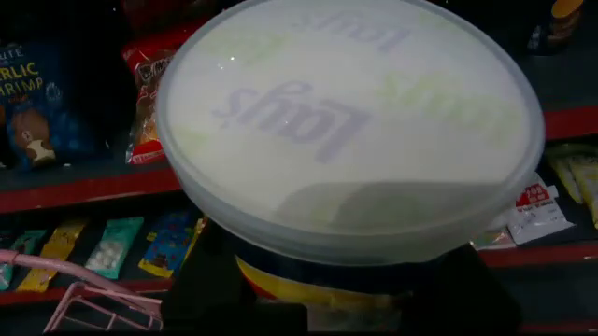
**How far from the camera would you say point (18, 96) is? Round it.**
It's 54cm away.

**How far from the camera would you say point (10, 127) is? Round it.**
It's 54cm away.

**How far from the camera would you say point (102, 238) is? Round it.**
It's 96cm away.

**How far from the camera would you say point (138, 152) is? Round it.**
It's 52cm away.

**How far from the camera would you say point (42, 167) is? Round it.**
It's 58cm away.

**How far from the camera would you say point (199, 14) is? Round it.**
It's 58cm away.

